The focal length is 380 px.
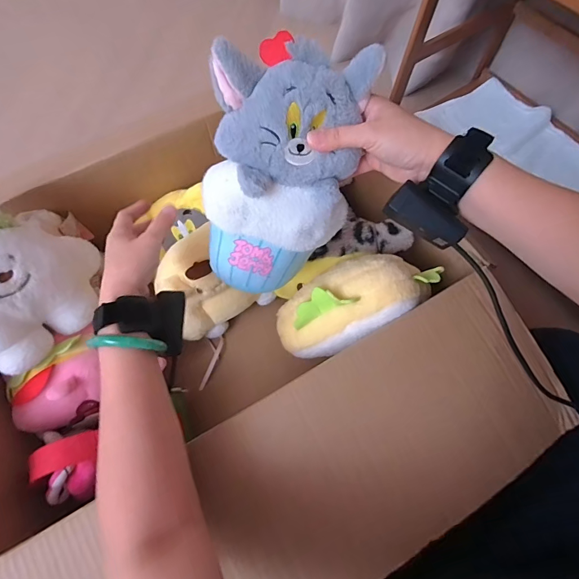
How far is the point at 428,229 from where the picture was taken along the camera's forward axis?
13.29 inches

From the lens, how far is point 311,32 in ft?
3.550

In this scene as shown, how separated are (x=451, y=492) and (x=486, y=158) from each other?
0.332 m

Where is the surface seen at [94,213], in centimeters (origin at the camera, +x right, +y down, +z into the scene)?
(-33.5, -13.1, 64.2)

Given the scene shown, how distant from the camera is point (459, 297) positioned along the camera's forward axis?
45.2 cm

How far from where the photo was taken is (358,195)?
2.163 feet

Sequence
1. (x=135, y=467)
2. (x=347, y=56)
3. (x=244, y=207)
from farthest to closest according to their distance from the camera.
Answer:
(x=347, y=56)
(x=244, y=207)
(x=135, y=467)

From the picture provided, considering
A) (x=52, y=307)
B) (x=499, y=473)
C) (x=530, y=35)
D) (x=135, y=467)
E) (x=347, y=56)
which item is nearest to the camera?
(x=135, y=467)

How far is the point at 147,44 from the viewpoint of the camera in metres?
1.095

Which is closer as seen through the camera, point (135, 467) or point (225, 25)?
point (135, 467)

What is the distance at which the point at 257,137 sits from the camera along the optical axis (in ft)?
1.082

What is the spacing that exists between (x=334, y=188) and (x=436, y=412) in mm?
268

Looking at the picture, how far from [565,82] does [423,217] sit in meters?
0.781

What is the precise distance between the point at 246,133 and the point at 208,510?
35.2 cm

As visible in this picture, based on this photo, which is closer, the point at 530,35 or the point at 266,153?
the point at 266,153

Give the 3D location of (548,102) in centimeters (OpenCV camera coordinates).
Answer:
(60.2, -43.5, 86.8)

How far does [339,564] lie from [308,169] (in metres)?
0.380

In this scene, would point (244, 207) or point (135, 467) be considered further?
point (244, 207)

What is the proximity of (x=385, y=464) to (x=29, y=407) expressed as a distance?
0.428 metres

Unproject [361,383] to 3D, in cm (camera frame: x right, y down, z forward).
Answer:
(7.8, 10.0, 42.1)

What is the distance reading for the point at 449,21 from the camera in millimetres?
752

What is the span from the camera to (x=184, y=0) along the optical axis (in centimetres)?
107.2

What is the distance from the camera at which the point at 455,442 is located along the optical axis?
0.422m
